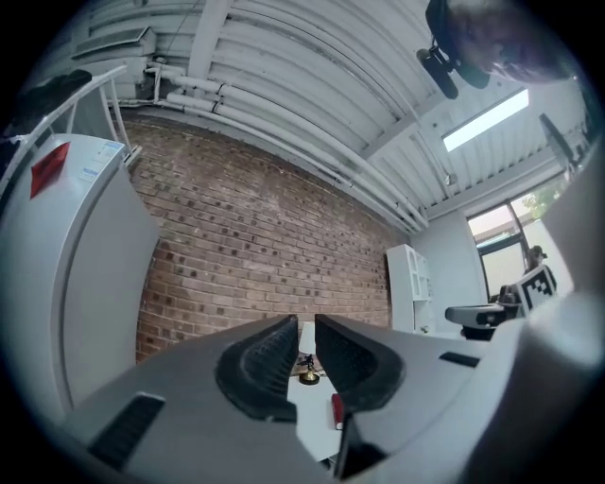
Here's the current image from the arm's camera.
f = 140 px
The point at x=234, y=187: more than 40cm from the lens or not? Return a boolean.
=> true
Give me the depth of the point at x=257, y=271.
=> roughly 87cm
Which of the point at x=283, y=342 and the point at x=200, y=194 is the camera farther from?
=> the point at x=200, y=194
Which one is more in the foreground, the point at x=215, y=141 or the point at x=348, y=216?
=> the point at x=215, y=141
